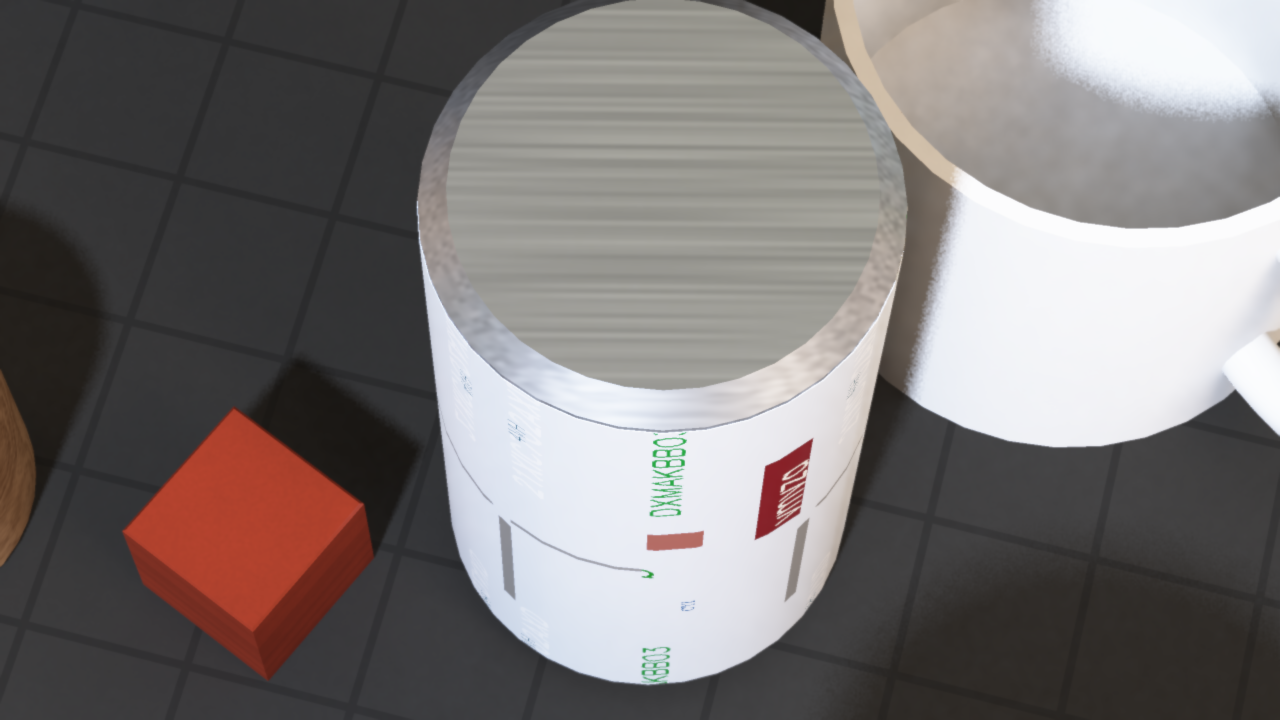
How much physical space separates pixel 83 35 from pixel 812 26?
130mm

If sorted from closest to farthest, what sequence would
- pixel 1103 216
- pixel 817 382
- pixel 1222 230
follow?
pixel 817 382, pixel 1222 230, pixel 1103 216

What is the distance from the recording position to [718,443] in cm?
42.8

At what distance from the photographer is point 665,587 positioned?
18.92 inches

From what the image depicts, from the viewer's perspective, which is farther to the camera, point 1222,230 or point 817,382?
point 1222,230

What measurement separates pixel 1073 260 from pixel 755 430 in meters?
0.075

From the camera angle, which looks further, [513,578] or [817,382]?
[513,578]

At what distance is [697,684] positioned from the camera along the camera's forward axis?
53.1cm

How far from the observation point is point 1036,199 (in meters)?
0.561

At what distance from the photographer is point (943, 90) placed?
569mm

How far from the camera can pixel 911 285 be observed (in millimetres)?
514

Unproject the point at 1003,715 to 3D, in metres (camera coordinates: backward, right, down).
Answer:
(-0.530, 0.060, 0.058)

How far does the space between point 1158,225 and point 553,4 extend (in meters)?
0.115

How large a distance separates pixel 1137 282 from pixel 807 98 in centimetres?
7.5

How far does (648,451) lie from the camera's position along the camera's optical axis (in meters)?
0.428

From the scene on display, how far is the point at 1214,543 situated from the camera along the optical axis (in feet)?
1.777

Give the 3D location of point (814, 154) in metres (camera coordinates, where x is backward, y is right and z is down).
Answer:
(-0.433, 0.023, -0.028)
